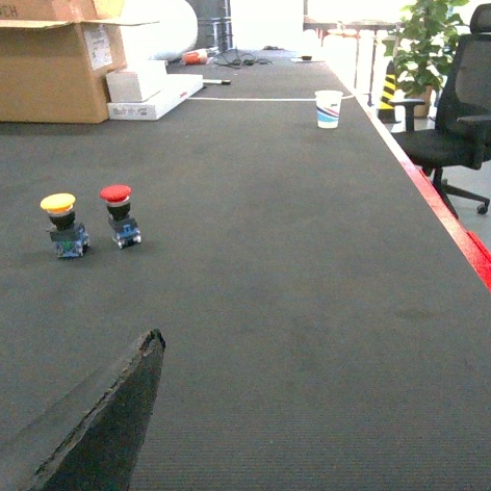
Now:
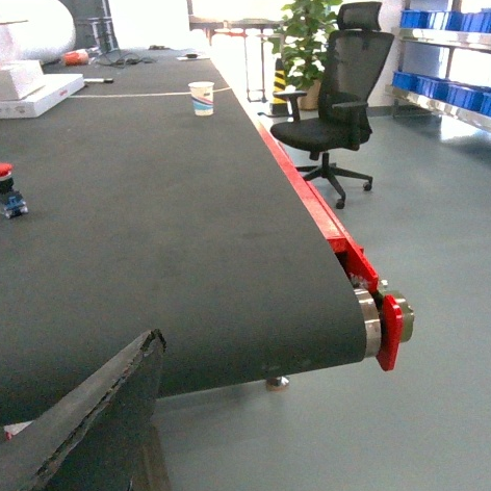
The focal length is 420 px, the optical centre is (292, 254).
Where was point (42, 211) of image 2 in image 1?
[155, 242]
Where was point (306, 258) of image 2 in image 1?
out of view
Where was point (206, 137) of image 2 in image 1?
[333, 157]
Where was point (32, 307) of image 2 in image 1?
hidden
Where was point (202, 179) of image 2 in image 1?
[334, 214]
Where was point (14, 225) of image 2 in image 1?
[125, 258]
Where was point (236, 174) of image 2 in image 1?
[375, 211]
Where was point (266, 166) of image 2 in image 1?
[411, 203]
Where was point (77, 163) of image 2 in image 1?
[194, 180]
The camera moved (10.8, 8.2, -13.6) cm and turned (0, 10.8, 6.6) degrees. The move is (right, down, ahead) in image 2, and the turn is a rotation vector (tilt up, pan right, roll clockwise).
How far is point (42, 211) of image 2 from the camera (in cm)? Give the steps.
Match in image 1: (155, 242)
Lens distortion: small
Without the rotation = (155, 242) rotated by (0, -10.8, -6.6) degrees = (60, 263)
Shift in y = 263 - 211 = 52 px
Pixels from centre = 263 - 254 = 9 px
Depth = (focal length × move down - pixels from centre × move ahead) / shift = (420 × 8.2 - 9 × (-13.6)) / 52 = (3444 - (-122.4)) / 52 = 3566.4 / 52 = 68.6 cm
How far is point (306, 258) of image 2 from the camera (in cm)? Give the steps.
Match in image 1: out of view, so can't triangulate
Estimated depth ≈ 56.3 cm
